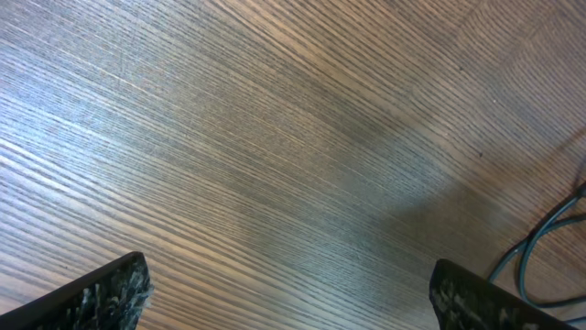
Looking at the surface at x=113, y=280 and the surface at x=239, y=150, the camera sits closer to the surface at x=113, y=280.
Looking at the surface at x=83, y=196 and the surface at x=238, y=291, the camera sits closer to the surface at x=83, y=196.
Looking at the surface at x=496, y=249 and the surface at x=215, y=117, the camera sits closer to the surface at x=215, y=117.
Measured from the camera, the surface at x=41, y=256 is 19.7 cm away.
